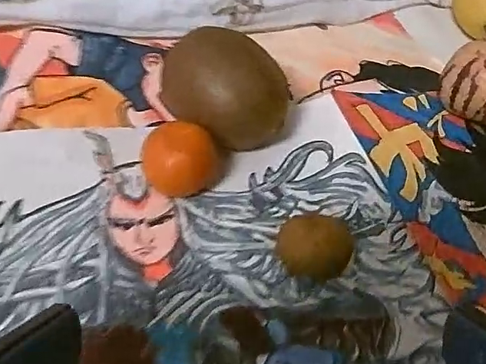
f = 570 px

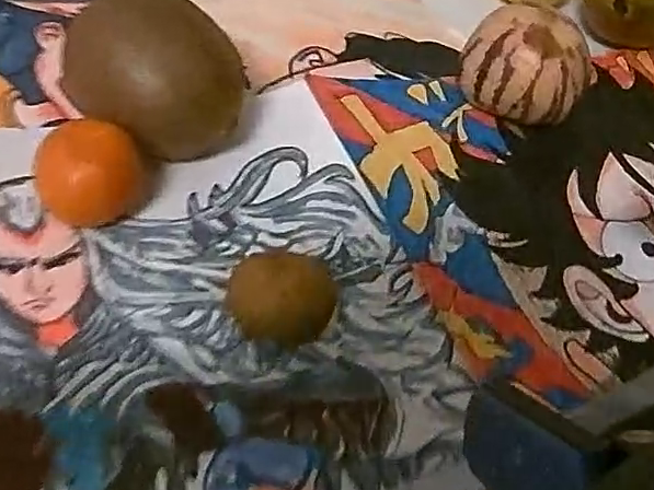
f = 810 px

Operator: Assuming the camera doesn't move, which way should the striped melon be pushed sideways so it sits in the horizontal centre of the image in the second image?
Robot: Left.
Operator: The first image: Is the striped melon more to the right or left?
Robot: Right.
